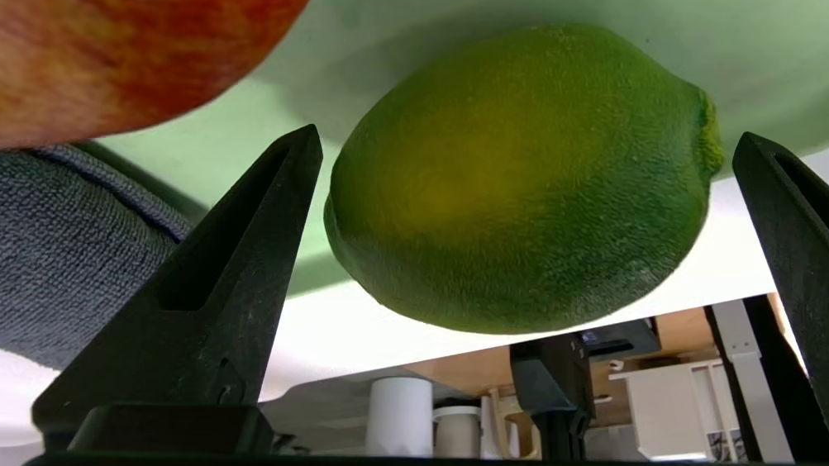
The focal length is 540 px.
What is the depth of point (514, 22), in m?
0.12
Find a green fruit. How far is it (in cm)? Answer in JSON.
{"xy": [521, 180], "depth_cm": 8.7}
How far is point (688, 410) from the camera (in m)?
2.99
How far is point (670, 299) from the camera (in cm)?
26.0
